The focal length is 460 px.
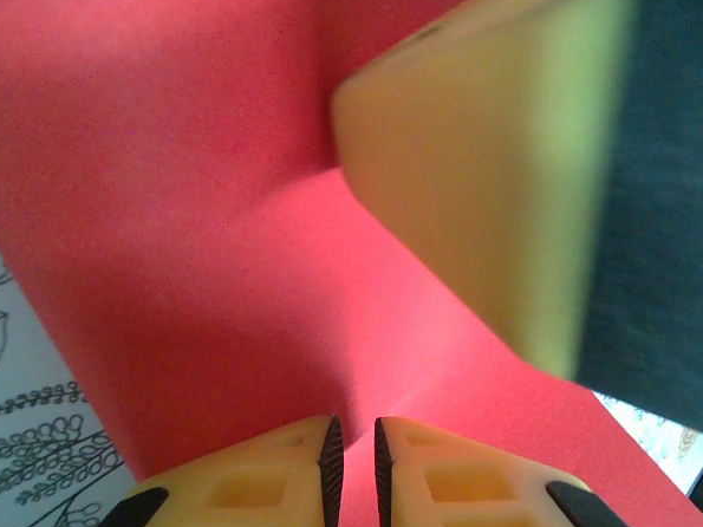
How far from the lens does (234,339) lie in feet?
0.248

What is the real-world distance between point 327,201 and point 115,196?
0.034 m

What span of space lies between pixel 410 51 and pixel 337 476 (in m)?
0.069

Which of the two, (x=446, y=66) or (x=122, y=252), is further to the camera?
(x=122, y=252)

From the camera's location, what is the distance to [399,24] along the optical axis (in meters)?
0.078

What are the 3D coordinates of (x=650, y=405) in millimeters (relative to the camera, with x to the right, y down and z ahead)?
(29, 14, 44)

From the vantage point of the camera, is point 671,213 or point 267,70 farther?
point 267,70

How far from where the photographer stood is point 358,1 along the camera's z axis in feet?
0.238

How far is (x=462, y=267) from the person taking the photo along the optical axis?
0.049m

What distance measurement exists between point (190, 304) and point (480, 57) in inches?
2.10

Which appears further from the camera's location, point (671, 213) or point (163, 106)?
point (163, 106)

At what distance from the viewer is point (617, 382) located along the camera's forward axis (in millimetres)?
44

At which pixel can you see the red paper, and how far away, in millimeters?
(203, 221), 68 millimeters

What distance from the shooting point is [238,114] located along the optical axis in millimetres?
67

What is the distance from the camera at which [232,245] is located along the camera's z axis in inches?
2.83

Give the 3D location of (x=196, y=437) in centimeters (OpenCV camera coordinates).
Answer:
(-2.6, 2.9, 7.5)

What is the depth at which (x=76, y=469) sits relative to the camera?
6.5 centimetres

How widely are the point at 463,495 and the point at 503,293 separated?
1.73 inches
